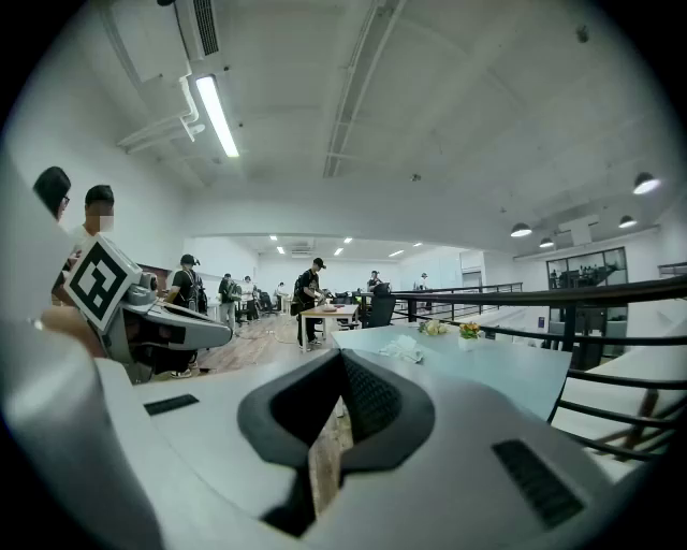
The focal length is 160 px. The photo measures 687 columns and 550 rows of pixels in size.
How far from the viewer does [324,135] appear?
2.053 m

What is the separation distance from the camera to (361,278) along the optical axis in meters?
5.417

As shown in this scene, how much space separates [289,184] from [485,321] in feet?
19.209

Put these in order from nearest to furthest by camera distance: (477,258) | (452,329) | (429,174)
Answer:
(452,329)
(429,174)
(477,258)

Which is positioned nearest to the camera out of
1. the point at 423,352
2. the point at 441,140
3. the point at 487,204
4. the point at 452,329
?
the point at 423,352

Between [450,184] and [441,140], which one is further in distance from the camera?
[450,184]

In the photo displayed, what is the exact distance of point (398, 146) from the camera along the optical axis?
2382 millimetres

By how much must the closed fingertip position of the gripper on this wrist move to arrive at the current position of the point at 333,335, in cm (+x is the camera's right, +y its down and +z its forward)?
(-7.3, 38.9, 98.0)

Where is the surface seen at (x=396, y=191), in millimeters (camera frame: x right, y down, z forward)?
(1159, -1804, 3314)

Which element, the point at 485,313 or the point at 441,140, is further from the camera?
the point at 485,313

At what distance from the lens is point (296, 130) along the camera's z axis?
1.893 meters

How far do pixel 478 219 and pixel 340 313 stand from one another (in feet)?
15.560

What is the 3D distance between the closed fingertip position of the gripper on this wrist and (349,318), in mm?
2199

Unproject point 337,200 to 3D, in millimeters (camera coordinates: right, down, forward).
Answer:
(-141, -1422, 3035)

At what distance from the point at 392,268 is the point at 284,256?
12.437 feet

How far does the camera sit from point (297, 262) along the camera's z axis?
5.523 meters

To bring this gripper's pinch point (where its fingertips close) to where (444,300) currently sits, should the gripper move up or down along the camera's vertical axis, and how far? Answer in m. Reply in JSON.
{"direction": "down", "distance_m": 0.172}

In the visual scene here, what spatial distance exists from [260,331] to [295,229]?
2721mm

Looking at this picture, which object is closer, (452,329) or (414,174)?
(452,329)

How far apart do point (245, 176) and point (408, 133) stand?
3083 millimetres

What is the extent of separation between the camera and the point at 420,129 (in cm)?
195.6

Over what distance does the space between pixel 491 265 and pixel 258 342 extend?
7023 millimetres

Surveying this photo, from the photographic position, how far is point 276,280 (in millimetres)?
5382

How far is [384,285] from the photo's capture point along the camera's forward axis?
6.146 ft

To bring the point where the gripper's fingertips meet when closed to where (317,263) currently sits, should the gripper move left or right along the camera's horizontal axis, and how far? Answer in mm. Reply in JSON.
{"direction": "left", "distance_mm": 469}

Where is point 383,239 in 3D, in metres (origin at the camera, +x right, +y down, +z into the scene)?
(0.822, -0.705, 3.323)

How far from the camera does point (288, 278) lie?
543.7cm
